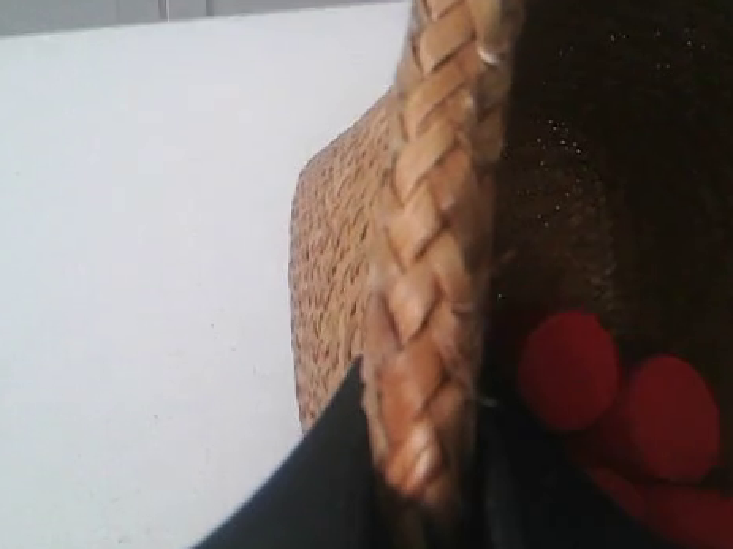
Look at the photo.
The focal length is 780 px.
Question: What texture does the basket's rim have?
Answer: The rim has a braided, woven texture.

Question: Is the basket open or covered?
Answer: Open

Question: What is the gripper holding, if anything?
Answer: It's not clear that the gripper is holding anything; its red-tipped fingers are in the dark inside of the basket.

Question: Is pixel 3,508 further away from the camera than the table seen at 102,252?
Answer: No

